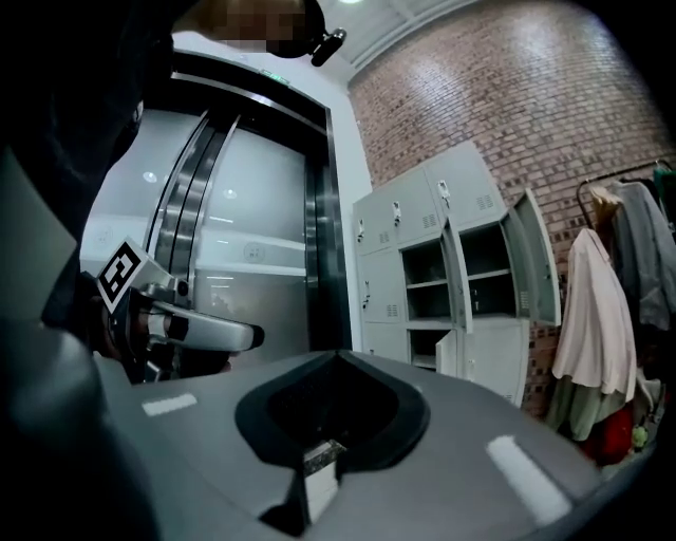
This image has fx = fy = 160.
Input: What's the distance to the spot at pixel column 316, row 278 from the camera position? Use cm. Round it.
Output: 116 centimetres.
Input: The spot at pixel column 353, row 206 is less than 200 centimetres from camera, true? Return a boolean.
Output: True
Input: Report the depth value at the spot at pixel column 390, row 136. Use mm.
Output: 1532 millimetres.
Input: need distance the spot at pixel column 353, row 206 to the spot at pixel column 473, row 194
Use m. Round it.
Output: 0.84 metres.
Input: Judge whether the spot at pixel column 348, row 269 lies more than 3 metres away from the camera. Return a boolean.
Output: False
